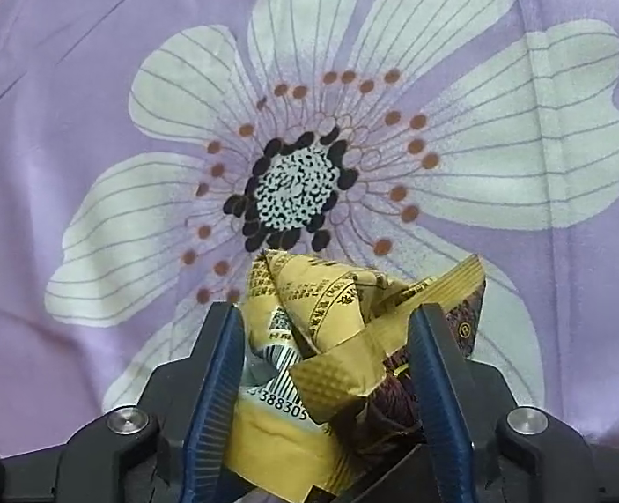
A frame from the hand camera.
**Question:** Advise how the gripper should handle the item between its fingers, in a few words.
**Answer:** Squeeze gently; the crumpled wrapper deforms easily.

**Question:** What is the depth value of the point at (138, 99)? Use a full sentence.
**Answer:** In this image, the depth of the point at (138, 99) is roughly 256 mm.

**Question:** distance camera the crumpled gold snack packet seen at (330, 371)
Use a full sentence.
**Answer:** The z-distance from the camera to the crumpled gold snack packet seen at (330, 371) is 101 mm.

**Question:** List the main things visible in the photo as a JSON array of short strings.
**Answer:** ["crumpled yellow-gold wrapper", "purple fabric with a white flower print", "black and blue gripper fingers"]

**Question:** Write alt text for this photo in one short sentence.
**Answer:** A two-fingered gripper closes around a crumpled gold wrapper on purple floral fabric.

